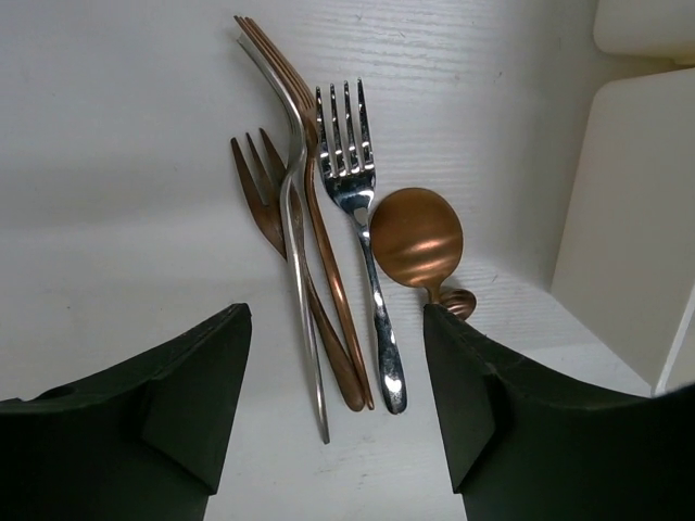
Asked which side of the long copper fork at (x=300, y=92) the copper spoon at (x=416, y=230) is on, which answer would be the truth, right or left? Answer: Right.
If crop_x is updated from the long copper fork at (x=300, y=92)'s center x to the copper spoon at (x=416, y=230)'s center x, does the crop move toward the left or right? Answer: Right.
